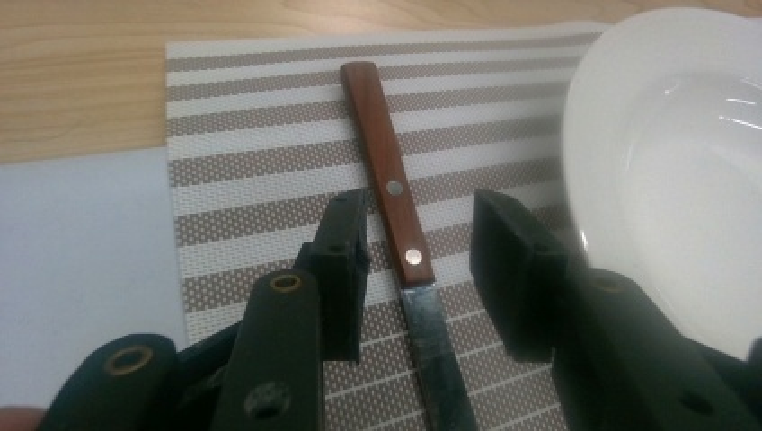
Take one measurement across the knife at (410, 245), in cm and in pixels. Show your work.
Physical span ≈ 1.3 cm
Edge pixels: (390, 251), (425, 242)
Span in the image = sqrt((425 - 390)^2 + (251 - 242)^2) = 36 px
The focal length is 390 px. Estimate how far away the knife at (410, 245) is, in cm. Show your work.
Depth = focal length * physical span / span in the image = 390 * 1.3 / 36 = 14.1 cm
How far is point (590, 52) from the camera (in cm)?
16.0
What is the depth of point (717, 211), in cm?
18.5
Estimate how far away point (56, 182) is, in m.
0.134
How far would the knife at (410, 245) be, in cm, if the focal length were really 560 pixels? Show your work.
Depth = focal length * physical span / span in the image = 560 * 1.3 / 36 = 20.2 cm
